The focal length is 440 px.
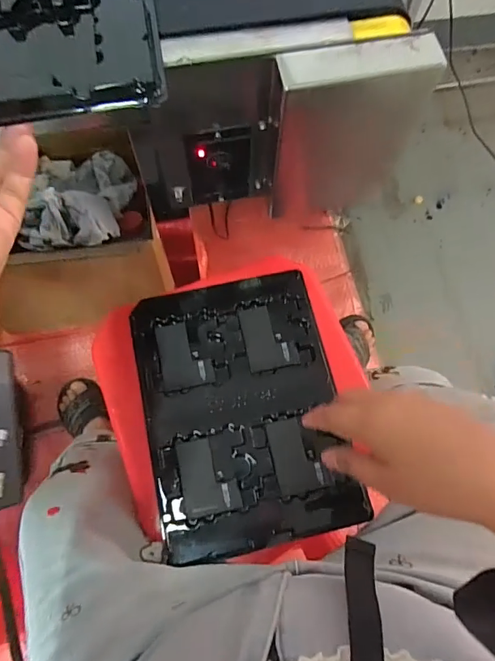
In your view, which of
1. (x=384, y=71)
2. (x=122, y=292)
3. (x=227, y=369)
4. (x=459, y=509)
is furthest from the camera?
(x=122, y=292)

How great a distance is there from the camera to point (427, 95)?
4.091 ft

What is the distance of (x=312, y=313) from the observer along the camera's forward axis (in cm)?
54.0

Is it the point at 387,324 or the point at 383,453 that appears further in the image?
the point at 387,324

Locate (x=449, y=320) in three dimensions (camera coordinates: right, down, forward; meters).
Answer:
(0.511, -0.026, 1.111)

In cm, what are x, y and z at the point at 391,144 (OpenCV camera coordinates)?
(40.1, -51.8, 123.0)

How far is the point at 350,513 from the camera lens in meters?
0.455

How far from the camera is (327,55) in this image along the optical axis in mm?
325

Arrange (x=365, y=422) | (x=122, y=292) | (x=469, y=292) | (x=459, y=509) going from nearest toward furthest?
(x=459, y=509)
(x=365, y=422)
(x=122, y=292)
(x=469, y=292)

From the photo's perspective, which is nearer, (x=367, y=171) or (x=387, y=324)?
(x=387, y=324)

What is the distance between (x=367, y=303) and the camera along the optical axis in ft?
3.670

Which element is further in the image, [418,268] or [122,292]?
[418,268]

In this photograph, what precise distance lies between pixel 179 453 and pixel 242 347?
0.137 metres

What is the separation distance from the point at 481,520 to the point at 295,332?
31.3 cm

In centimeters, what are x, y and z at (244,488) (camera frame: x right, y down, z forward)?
(-0.3, 16.7, 46.5)

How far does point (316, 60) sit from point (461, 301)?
3.228 ft

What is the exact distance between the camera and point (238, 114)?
0.370m

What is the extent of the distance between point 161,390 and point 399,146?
42.55 inches

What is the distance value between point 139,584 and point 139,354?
23.4cm

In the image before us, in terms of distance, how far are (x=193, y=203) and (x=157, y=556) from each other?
37.2 cm

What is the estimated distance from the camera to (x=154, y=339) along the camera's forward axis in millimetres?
516

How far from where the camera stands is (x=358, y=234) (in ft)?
3.887

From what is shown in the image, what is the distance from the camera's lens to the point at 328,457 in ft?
1.018
